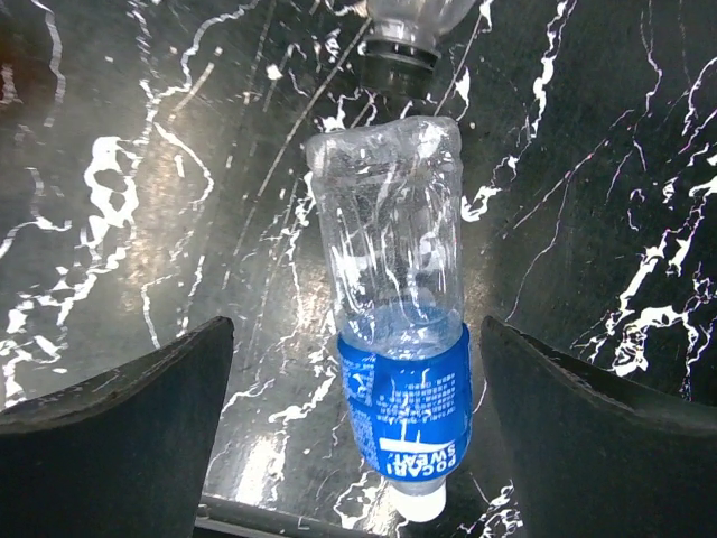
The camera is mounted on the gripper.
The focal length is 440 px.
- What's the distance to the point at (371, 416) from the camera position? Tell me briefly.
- The point at (371, 416) sits about 7.7 inches away.
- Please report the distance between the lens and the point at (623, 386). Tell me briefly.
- 3.4 inches or so.
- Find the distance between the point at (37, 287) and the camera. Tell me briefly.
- Around 9.2 inches.
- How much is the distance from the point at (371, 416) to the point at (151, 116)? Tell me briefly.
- Close to 6.9 inches.
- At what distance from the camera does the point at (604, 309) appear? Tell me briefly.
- I'd say 10.0 inches.
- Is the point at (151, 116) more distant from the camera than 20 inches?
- No.
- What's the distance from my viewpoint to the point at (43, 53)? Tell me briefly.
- Somewhere near 7.8 inches.
